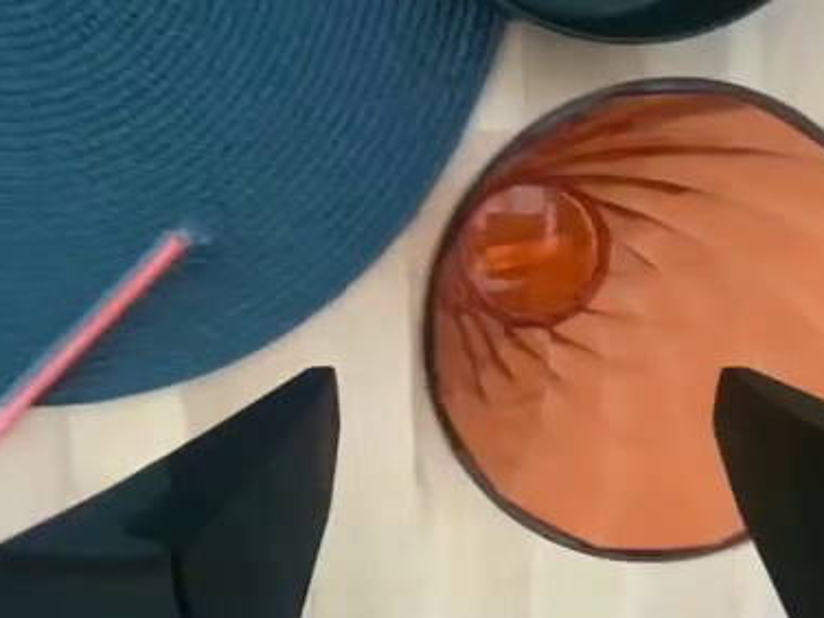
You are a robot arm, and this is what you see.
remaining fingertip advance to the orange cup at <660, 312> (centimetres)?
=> approximately 19.1cm
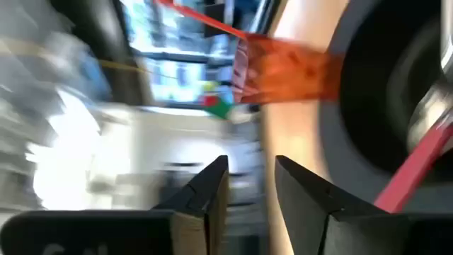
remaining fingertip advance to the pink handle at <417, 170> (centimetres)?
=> approximately 4.2cm
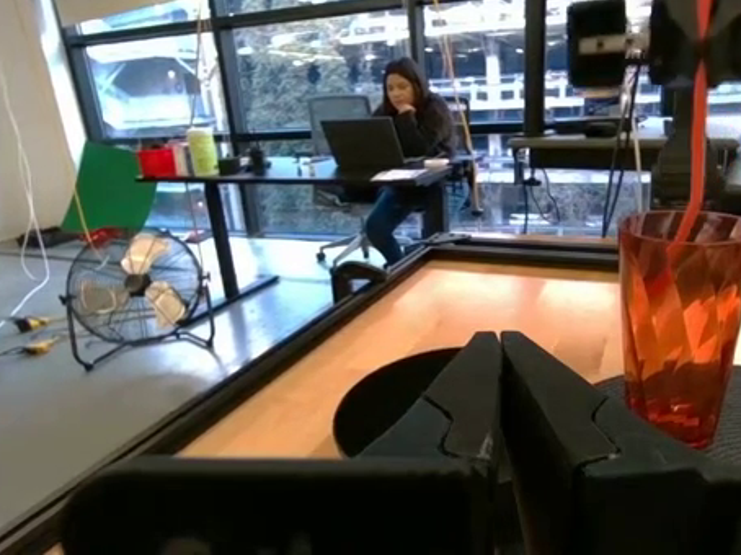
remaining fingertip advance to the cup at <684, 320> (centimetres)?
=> approximately 20.6cm
